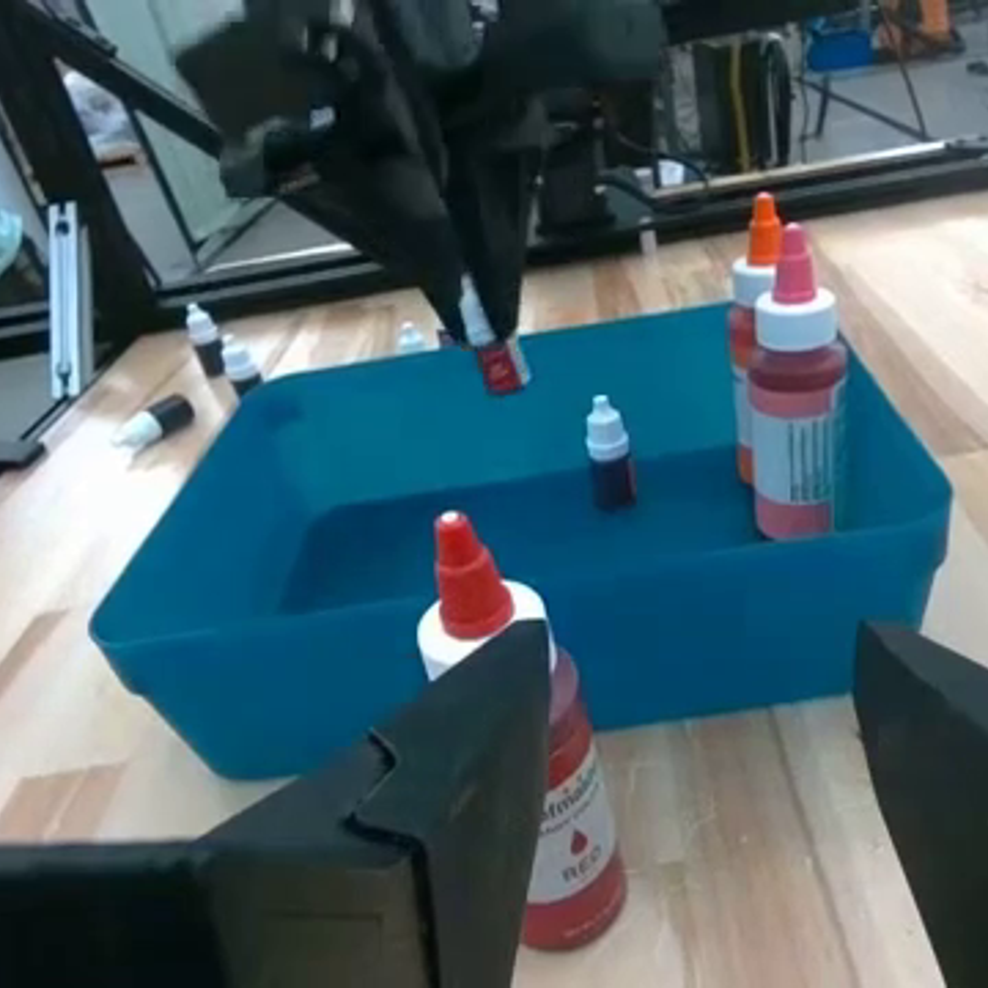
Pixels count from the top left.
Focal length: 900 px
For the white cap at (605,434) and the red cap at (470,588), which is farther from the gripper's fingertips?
The white cap
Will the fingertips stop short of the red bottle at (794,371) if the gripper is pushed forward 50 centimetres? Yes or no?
No
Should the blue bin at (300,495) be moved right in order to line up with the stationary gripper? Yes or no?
Yes
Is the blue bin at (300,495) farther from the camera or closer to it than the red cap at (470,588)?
Farther
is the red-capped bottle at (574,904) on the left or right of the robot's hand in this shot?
Left
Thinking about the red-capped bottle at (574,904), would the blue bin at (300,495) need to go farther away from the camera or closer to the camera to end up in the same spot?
Closer
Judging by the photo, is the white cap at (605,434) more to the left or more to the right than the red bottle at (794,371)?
Left
